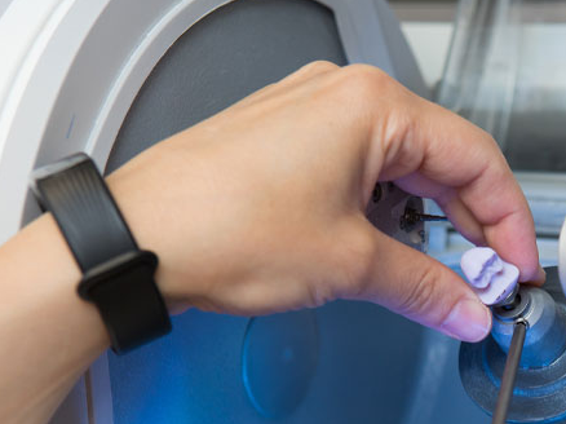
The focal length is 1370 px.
[INFO] the screwdriver metal shaft depth estimate: 476 millimeters
[INFO] camera-to-black watch distance: 474 millimeters
[INFO] the black watch span across: 21 millimeters
